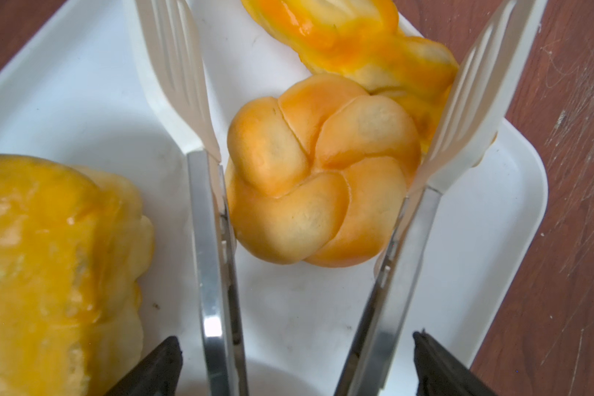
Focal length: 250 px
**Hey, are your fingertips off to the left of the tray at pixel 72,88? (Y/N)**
N.

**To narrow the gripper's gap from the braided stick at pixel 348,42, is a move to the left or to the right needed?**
Right.

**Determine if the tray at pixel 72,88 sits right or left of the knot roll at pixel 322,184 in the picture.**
Left.

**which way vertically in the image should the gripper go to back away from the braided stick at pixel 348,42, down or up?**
Down.

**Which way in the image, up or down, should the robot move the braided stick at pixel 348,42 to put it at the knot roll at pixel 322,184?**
Down.

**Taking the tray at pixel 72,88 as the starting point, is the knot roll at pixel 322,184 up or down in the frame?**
Down.

